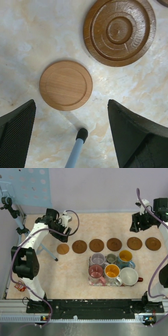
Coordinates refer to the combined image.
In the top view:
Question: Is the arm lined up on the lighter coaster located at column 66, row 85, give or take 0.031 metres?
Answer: Nope.

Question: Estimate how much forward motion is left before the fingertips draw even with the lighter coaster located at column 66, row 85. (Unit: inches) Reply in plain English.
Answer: The gripper's remaining advance to be level with the lighter coaster located at column 66, row 85 is 3.2 inches.

